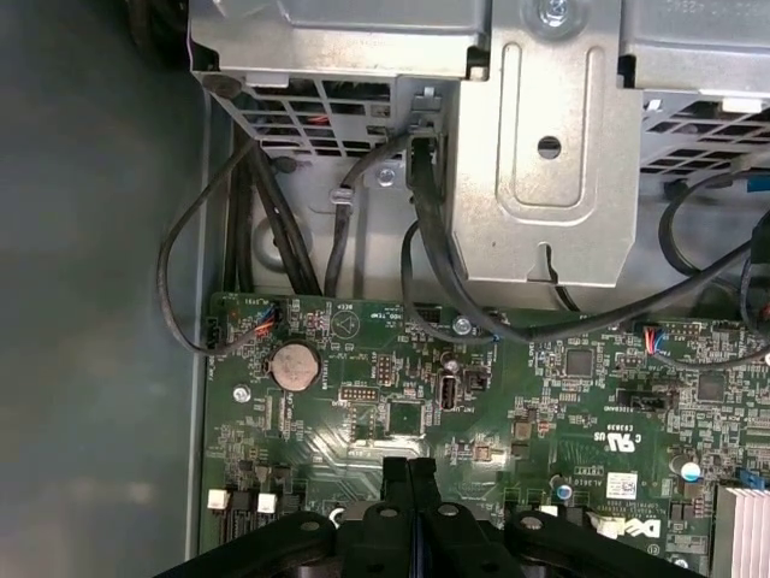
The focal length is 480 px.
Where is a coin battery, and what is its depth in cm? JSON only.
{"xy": [295, 365], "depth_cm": 20.2}
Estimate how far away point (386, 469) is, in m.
0.144
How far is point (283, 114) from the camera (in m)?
0.163
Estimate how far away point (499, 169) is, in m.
0.124
